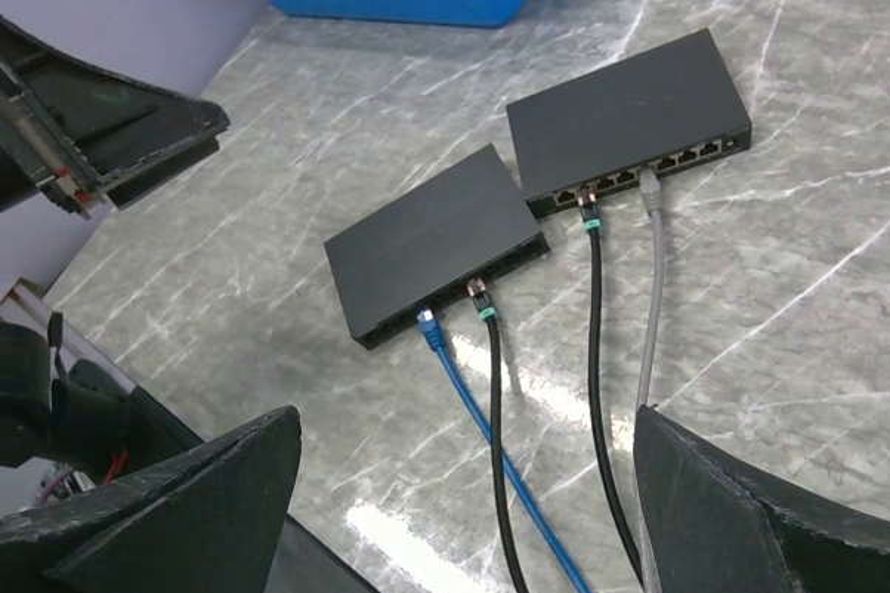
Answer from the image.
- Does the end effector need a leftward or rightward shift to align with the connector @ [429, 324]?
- Confirmed: left.
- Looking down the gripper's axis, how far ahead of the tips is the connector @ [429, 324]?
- 7.9 inches.
